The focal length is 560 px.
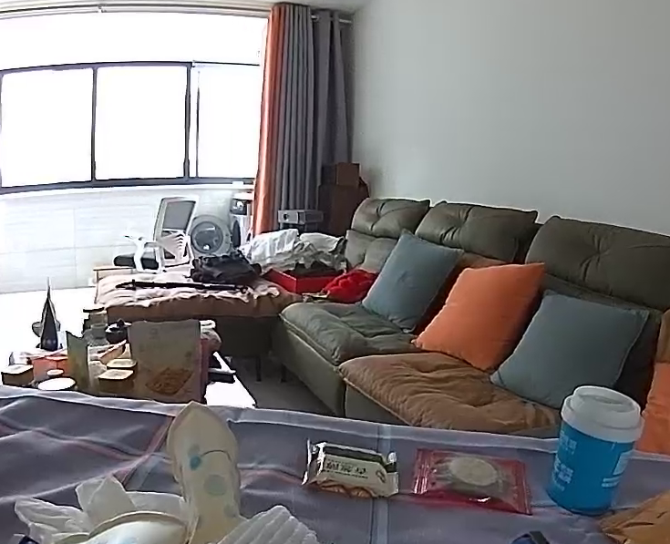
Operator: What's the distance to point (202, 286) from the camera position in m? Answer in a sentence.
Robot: The estimated depth of point (202, 286) from the camera is 2.74 meters.
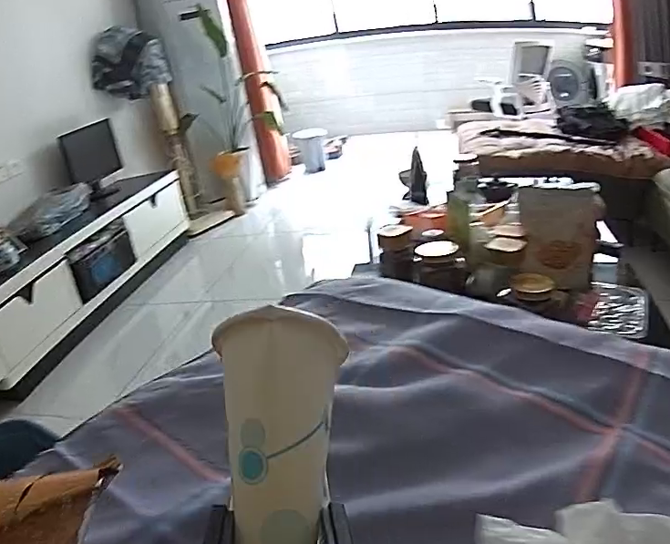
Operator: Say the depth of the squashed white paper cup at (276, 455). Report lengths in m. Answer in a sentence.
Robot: From where the picture was taken, the squashed white paper cup at (276, 455) is about 0.11 meters away.
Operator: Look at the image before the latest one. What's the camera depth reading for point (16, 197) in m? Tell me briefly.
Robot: Point (16, 197) sits 4.33 meters from the camera.
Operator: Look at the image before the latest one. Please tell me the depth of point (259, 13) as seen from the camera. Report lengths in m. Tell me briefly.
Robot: The camera sees point (259, 13) at a depth of 3.74 meters.
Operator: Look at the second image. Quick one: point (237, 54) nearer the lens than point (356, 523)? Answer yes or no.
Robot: no
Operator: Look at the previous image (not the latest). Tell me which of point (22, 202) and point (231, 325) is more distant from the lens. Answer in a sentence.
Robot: Of point (22, 202) and point (231, 325), the one farther from the camera is point (22, 202).
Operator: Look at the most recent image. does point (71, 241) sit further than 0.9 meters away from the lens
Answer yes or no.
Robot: yes
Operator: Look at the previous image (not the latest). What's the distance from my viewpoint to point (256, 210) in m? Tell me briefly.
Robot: Looking through the camera, point (256, 210) is about 3.94 meters away.
